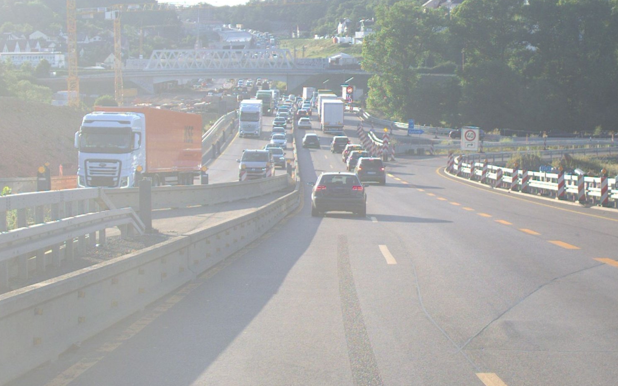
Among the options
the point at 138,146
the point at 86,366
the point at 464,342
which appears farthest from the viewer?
the point at 138,146

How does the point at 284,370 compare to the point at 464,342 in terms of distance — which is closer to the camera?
the point at 284,370

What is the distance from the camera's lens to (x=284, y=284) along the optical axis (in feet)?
63.1

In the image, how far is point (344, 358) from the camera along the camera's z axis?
1203 centimetres

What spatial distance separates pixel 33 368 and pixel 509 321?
6320 millimetres

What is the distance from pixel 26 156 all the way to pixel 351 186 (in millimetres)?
36857

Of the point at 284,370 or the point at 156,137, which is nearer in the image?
the point at 284,370

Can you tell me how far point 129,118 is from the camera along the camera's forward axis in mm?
65471

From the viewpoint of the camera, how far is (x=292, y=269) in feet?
72.9

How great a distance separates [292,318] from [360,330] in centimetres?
136

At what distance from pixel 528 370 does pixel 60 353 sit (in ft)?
12.1

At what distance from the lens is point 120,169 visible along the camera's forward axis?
65.1m

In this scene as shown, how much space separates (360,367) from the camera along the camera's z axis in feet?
38.2

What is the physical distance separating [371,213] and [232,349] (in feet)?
104

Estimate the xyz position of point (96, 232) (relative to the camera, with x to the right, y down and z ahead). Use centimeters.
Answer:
(-334, 61, 2260)

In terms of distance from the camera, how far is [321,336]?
13.6 m

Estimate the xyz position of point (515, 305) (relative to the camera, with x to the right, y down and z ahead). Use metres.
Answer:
(2.43, 1.32, 16.87)

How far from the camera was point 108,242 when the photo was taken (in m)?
26.6

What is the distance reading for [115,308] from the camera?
13.4 metres

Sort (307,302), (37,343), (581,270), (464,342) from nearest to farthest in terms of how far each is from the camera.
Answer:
1. (37,343)
2. (464,342)
3. (307,302)
4. (581,270)

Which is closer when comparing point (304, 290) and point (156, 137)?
point (304, 290)

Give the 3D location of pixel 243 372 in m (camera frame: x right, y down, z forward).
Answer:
(-0.51, 1.38, 11.06)

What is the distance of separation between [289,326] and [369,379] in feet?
11.7
